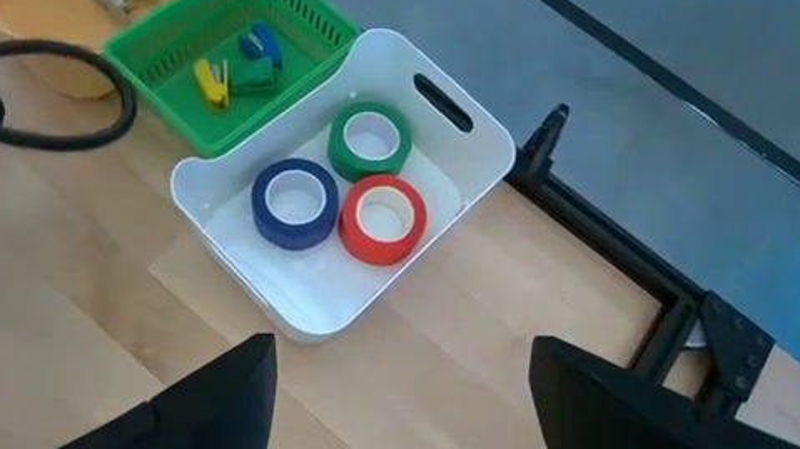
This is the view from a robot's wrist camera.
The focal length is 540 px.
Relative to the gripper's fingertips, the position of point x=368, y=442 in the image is lower.
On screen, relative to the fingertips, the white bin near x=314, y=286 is higher.
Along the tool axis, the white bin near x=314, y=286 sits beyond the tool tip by 26 centimetres.
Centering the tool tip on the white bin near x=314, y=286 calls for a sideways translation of 4 centimetres to the left.
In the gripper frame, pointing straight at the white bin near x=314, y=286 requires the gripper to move down.
